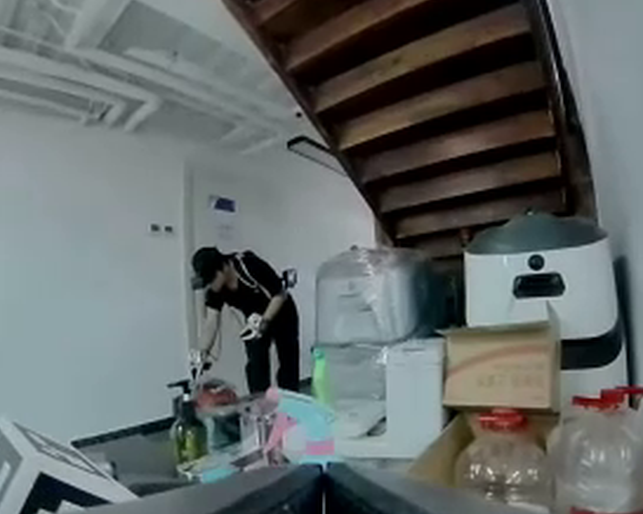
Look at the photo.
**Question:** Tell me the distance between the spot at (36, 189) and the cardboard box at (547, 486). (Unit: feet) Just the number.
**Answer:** 9.3

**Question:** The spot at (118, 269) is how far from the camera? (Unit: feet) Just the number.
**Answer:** 7.5

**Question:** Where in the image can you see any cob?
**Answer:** Not visible.

